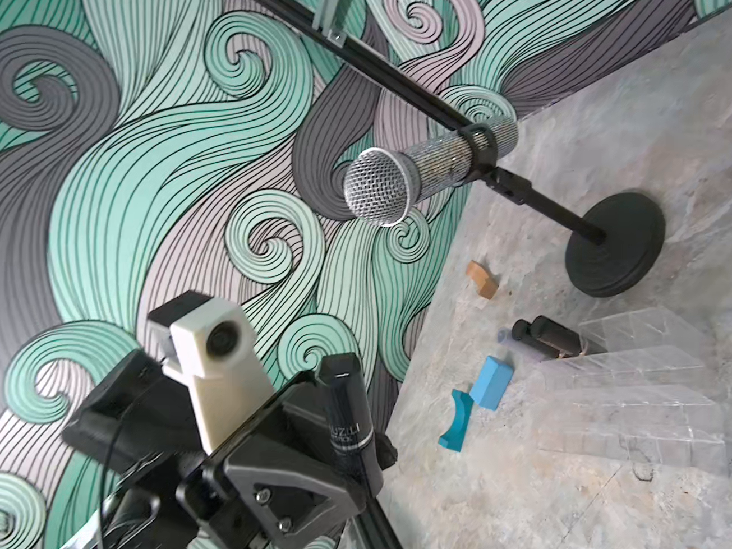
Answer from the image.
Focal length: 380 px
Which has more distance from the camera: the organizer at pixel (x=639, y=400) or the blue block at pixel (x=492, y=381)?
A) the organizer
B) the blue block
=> B)
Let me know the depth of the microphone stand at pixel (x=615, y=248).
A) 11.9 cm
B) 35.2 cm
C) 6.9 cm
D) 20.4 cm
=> B)
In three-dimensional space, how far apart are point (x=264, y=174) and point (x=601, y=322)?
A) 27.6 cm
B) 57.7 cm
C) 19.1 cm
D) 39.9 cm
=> B)
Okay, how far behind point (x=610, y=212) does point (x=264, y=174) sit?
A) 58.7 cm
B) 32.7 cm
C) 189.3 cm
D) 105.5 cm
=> B)
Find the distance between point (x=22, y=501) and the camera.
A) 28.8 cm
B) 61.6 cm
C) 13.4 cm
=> B)
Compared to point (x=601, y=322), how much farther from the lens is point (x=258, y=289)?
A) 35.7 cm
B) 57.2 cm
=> A)
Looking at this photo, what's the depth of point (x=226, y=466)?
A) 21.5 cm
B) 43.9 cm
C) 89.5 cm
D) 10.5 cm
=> A)
